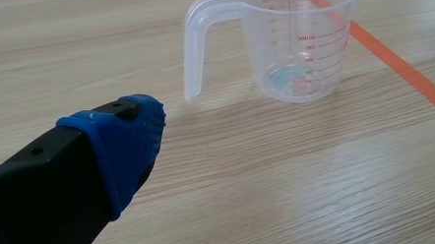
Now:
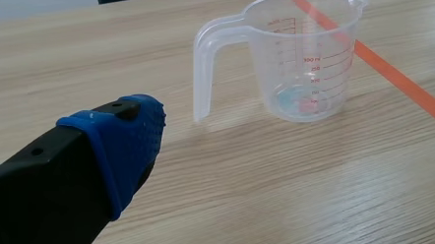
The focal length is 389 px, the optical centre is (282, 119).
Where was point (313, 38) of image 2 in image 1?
[308, 16]
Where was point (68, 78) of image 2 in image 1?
[55, 54]
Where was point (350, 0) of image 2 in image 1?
out of view
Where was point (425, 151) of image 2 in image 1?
[419, 133]
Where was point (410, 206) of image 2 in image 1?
[404, 188]
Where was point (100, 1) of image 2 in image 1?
out of view
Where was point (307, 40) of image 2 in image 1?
[302, 18]
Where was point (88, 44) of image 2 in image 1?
[75, 20]
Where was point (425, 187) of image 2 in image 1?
[419, 169]
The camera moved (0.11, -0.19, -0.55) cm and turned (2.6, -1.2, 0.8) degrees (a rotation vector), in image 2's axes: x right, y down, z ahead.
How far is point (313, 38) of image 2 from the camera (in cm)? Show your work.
Match in image 1: (308, 16)
Lens distortion: small
Corrected for the turn = (308, 16) rotated by (-2.6, 1.2, -0.8) degrees = (315, 34)
Parallax in y = 34 - 38 = -4 px, too small to triangulate
Depth ~ 26.5 cm
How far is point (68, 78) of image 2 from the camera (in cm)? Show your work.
Match in image 1: (55, 54)
Lens distortion: small
Corrected for the turn = (55, 54) rotated by (-2.6, 1.2, -0.8) degrees = (66, 76)
Parallax in x = 66 - 68 = -2 px, too small to triangulate
Depth ~ 41.1 cm
